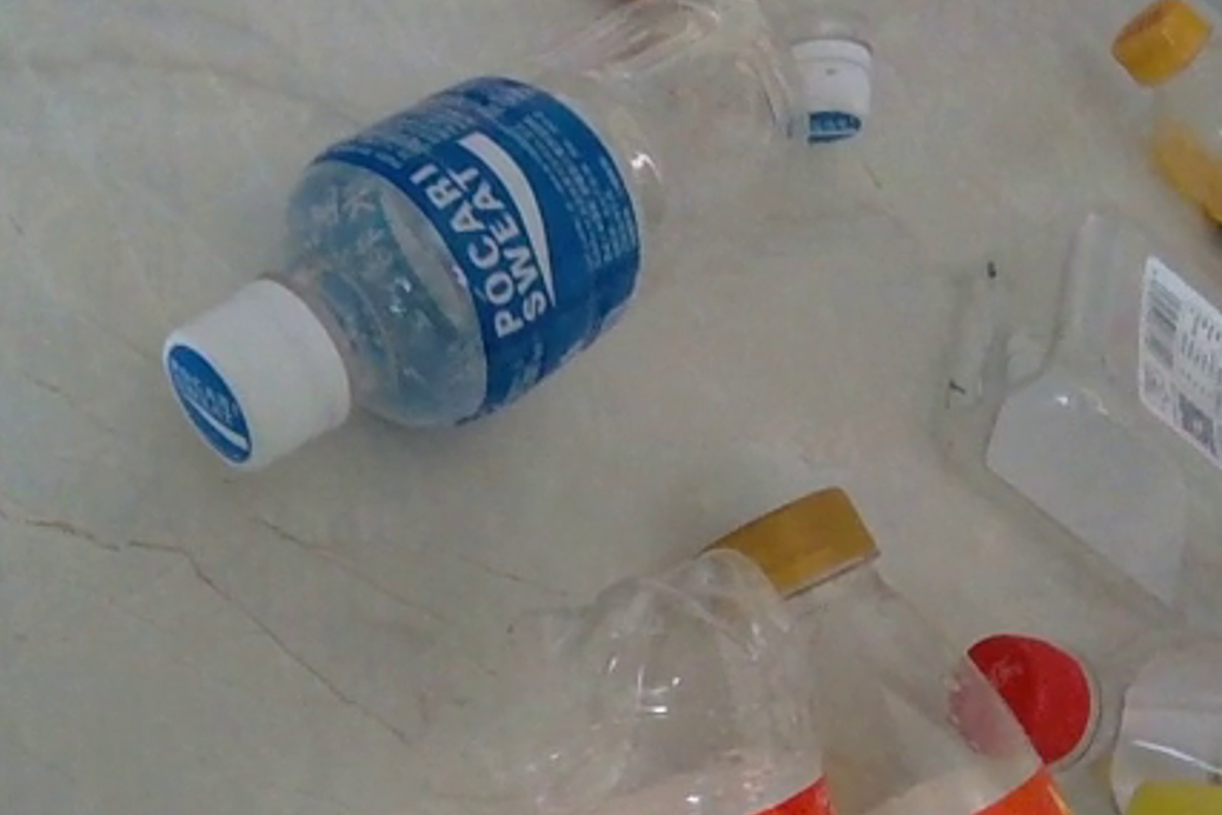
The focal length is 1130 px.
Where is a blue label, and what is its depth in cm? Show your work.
Pixel: (513, 178)
Opposite edges: (430, 99), (579, 349)
Span in the image = √((579 − 430)² + (349 − 99)²) = 291 px
True span ≈ 5.7 cm
Distance = focal length × true span / span in the image = 1130 × 5.7 / 291 = 22.1 cm
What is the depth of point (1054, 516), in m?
0.350
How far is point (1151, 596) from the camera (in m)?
0.362
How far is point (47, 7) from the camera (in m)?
0.250
